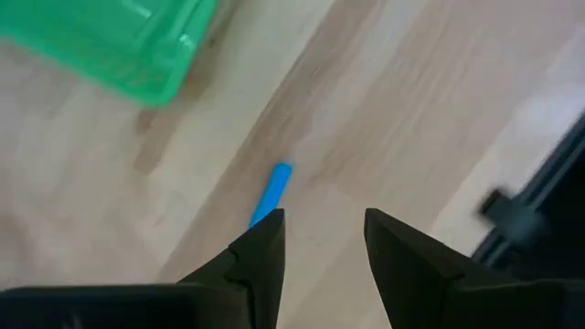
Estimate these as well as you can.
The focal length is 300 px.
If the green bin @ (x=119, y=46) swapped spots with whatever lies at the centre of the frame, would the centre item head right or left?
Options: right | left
left
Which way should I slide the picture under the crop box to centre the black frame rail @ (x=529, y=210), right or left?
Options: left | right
left
